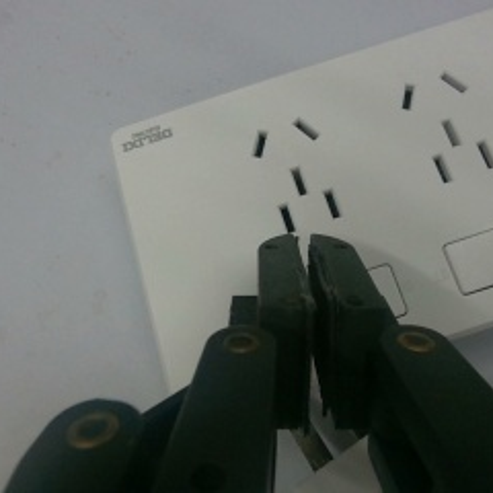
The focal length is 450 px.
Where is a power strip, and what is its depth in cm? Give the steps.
Location: (481, 148)
Edge pixels: (387, 43), (476, 329)
Size in the image = √((476 − 387)² + (329 − 43)²) = 300 px
Physical size ≈ 8.5 cm
Depth = focal length × physical size / size in the image = 450 × 8.5 / 300 = 12.8 cm
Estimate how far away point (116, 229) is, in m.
0.15
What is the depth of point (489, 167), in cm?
12.2
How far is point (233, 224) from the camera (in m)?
0.12
